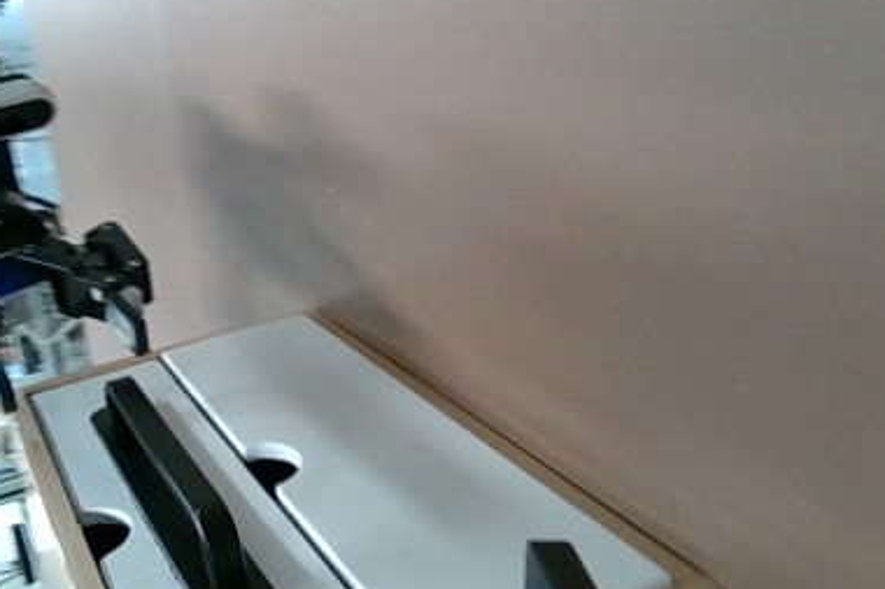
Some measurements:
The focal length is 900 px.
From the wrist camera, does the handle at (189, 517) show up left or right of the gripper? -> left
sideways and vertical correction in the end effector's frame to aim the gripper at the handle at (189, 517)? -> 0.040 m to the left, 0.070 m down
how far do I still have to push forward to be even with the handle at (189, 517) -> approx. 0.171 m
